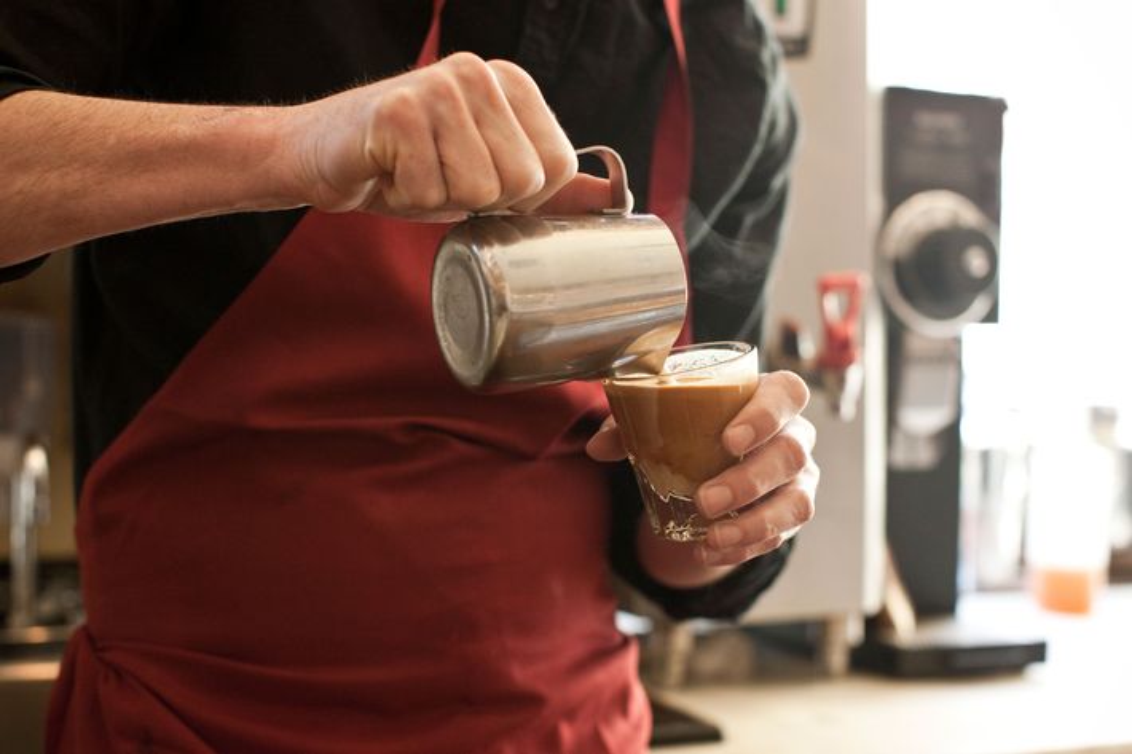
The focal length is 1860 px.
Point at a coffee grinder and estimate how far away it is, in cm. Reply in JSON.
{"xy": [927, 365], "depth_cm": 166.1}
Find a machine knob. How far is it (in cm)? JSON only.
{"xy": [938, 263], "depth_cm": 162.0}
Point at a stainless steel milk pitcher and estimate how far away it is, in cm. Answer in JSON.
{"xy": [557, 294], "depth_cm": 81.6}
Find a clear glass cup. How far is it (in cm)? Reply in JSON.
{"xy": [683, 428], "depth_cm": 90.2}
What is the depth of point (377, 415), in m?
0.99
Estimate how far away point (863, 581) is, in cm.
156.5
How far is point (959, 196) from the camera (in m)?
1.67
